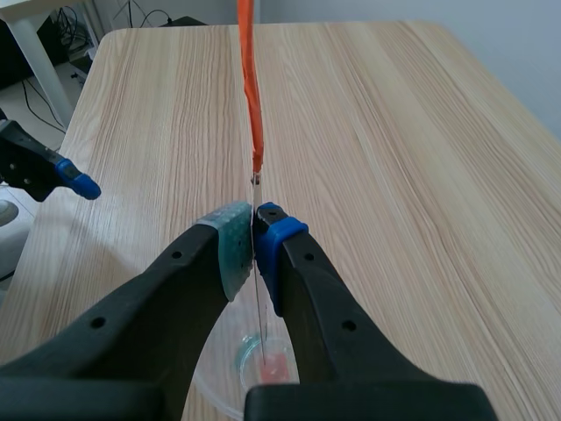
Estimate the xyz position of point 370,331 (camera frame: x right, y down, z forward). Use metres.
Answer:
(0.016, 0.023, 0.065)

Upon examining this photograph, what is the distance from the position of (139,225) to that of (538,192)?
16.48 inches

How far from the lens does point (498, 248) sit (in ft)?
1.059

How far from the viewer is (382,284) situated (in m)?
0.295

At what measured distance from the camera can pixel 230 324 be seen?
0.881 ft

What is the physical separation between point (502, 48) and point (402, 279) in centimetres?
54.4

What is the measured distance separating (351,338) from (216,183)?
313 mm

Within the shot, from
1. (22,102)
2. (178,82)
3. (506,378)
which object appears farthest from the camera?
(22,102)

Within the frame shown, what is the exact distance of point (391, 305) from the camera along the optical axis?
283 mm

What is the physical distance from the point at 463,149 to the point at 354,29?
32.2cm

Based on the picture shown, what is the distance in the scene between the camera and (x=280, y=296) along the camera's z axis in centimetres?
10.6

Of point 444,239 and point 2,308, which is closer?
point 2,308

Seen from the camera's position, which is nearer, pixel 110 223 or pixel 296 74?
pixel 110 223

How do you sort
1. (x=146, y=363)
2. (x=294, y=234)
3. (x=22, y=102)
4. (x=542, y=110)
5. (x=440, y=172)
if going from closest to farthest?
(x=146, y=363)
(x=294, y=234)
(x=440, y=172)
(x=542, y=110)
(x=22, y=102)

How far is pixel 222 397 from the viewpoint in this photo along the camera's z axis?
0.236 metres

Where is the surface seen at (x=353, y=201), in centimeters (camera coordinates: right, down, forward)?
(6.9, -0.8, 35.3)

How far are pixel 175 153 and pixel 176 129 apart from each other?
0.137ft

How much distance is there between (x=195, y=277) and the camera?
90 millimetres

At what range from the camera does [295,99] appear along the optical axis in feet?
1.508

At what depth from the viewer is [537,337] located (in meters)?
0.271

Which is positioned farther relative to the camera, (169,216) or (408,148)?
(408,148)

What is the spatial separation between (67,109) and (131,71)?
39.8 cm

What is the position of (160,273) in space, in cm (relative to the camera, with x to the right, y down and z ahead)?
(-2.9, 1.5, 8.1)
